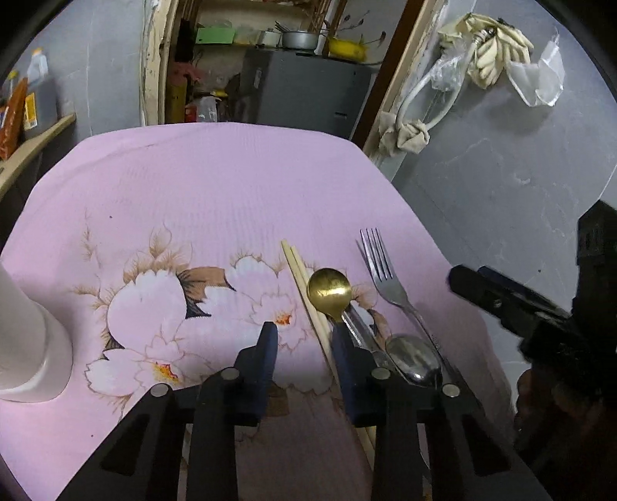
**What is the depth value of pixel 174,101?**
95.0 centimeters

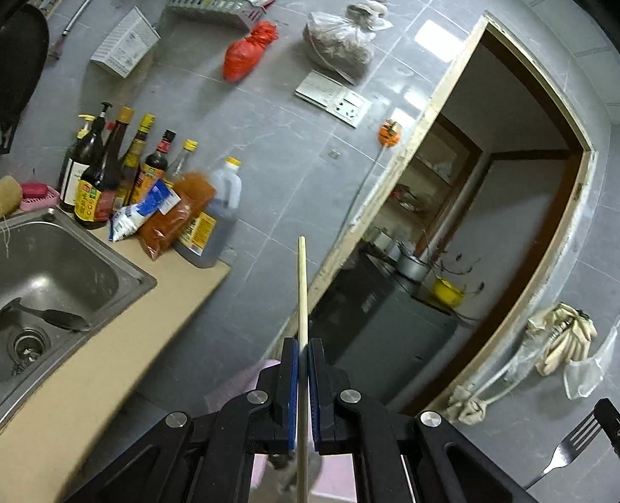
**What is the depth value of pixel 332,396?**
7.5 centimeters

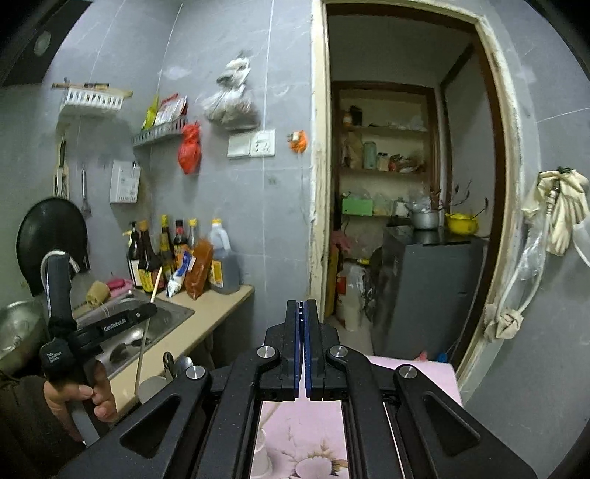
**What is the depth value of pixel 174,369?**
23.7 centimeters

